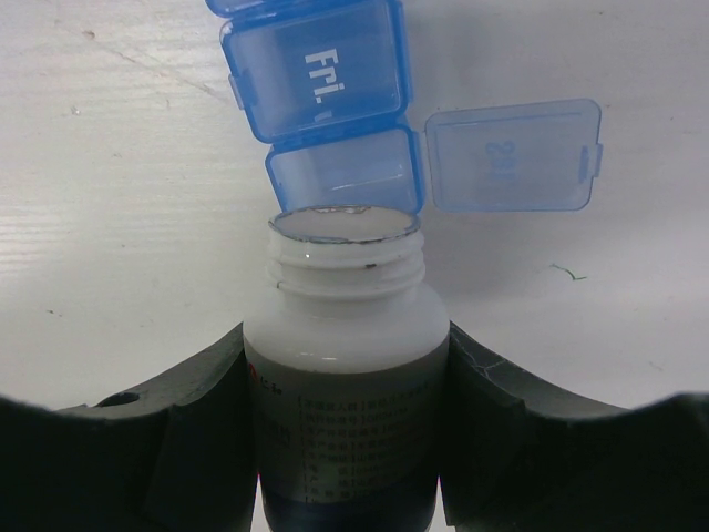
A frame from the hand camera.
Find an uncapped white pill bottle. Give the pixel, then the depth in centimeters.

(346, 367), 8.5 cm

